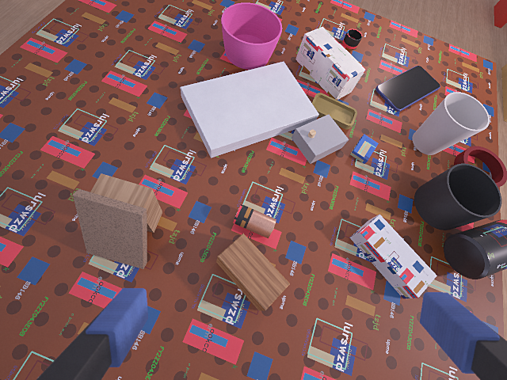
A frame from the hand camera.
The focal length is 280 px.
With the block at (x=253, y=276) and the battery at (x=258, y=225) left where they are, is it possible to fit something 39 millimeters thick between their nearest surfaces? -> no
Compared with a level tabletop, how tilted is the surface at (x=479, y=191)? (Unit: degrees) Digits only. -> 90
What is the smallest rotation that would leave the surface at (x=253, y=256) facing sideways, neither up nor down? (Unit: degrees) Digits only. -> 90
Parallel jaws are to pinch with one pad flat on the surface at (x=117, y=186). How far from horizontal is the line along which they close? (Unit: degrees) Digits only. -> 90
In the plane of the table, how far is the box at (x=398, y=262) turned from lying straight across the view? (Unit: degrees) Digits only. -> 51
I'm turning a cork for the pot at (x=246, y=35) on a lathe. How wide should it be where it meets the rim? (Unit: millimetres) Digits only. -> 114
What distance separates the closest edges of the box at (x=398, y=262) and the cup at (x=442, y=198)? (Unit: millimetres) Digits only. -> 88
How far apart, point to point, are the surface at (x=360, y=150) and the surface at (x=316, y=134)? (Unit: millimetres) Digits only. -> 95
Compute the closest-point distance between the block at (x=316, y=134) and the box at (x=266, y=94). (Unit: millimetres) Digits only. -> 9
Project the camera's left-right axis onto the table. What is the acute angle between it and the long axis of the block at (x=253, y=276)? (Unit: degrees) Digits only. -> 46
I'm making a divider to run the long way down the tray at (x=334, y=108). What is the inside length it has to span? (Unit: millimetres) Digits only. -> 84
